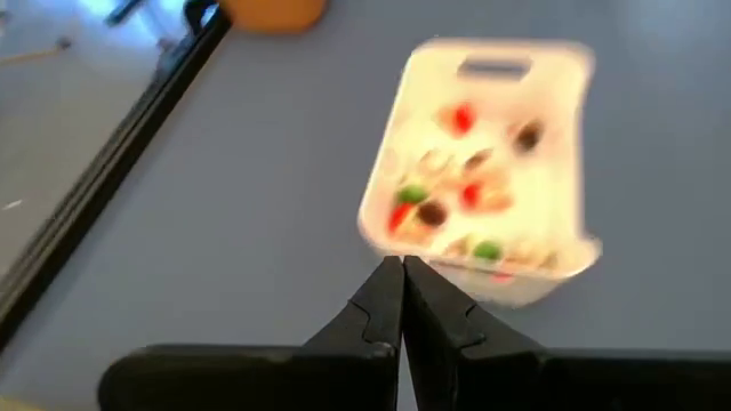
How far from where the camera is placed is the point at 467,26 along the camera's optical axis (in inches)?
17.82

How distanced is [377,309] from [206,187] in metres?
0.354

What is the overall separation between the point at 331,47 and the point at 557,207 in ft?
1.109

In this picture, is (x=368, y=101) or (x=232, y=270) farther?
(x=368, y=101)

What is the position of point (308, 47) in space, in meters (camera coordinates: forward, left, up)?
(0.479, 0.078, 0.211)

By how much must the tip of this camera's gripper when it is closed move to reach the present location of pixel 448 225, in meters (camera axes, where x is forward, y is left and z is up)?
(0.199, -0.056, 0.006)

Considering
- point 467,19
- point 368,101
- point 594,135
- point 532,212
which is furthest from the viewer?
point 467,19

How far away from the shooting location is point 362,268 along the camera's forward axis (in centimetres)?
30.5

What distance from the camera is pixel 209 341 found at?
0.962 feet

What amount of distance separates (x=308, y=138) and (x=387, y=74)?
0.122 meters

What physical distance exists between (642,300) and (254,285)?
296 millimetres

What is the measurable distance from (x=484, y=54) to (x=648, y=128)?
0.170m

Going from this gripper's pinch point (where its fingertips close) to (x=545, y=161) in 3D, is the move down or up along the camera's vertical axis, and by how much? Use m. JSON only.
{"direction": "up", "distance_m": 0.062}

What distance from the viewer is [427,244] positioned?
301mm

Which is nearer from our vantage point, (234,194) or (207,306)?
(207,306)

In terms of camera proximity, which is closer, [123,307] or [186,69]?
[123,307]

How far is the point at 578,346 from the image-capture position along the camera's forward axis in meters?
0.251

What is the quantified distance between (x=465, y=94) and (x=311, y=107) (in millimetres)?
172

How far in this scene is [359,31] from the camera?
0.480m

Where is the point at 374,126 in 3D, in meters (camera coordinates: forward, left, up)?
(0.387, -0.005, 0.087)

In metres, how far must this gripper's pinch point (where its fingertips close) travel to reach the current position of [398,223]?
0.186

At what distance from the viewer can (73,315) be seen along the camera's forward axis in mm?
326

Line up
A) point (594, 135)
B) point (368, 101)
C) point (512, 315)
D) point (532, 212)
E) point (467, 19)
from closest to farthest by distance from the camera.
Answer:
point (512, 315)
point (532, 212)
point (594, 135)
point (368, 101)
point (467, 19)

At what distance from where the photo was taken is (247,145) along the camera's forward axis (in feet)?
1.319

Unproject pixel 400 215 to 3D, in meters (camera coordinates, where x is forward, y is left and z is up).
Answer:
(0.297, -0.025, -0.004)

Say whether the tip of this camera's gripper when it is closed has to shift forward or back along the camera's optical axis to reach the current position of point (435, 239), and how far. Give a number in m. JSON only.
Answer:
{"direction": "forward", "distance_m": 0.193}

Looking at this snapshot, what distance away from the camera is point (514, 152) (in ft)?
1.102
